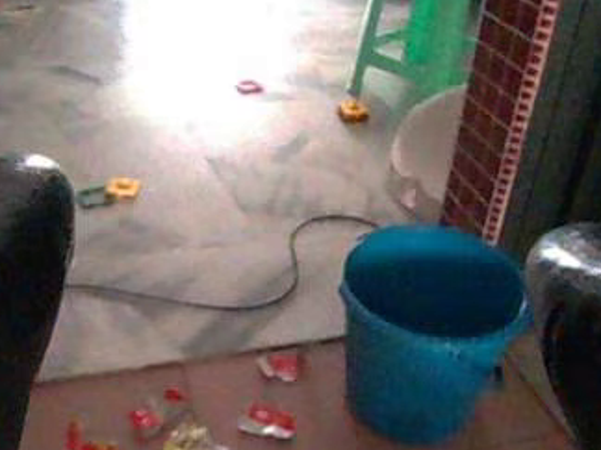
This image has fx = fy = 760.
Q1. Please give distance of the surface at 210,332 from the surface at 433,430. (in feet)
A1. 1.3 ft.

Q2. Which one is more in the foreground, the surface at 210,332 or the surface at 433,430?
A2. The surface at 433,430.

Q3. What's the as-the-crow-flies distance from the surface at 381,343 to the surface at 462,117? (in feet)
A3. 1.7 ft.

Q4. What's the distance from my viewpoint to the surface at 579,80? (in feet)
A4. 3.8 ft.

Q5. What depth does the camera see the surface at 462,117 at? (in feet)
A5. 4.4 ft.

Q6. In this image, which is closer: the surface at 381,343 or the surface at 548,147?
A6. The surface at 381,343.

